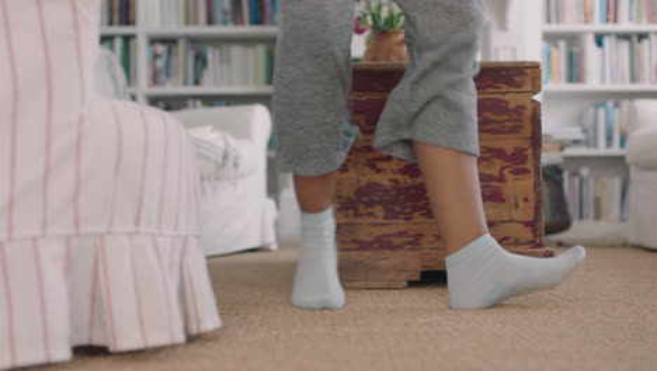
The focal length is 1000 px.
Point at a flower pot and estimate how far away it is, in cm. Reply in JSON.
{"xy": [386, 48], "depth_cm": 231.5}
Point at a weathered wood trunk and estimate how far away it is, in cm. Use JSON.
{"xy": [400, 191], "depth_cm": 205.4}
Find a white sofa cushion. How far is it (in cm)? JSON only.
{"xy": [223, 153], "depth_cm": 270.5}
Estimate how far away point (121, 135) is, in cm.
146.5
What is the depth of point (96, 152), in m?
1.450
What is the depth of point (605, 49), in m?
4.056
